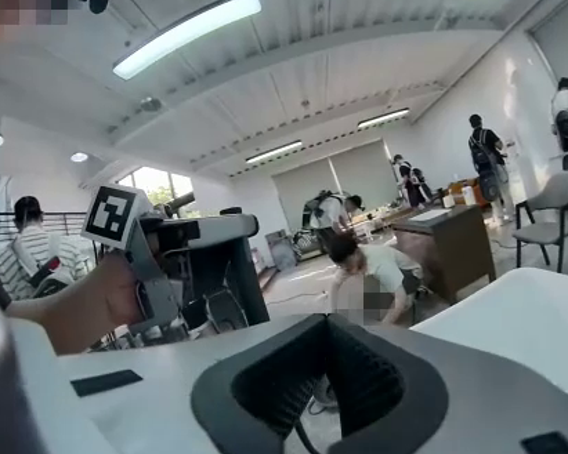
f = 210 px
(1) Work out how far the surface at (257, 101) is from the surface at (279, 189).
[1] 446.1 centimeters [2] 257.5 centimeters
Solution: 2
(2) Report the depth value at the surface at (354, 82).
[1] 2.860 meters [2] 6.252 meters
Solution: 1
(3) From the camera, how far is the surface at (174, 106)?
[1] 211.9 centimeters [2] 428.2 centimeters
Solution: 1
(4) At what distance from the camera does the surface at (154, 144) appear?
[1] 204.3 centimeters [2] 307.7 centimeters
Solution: 2
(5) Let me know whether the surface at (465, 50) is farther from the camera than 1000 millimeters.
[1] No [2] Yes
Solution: 2
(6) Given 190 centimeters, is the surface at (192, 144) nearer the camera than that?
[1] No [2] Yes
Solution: 1
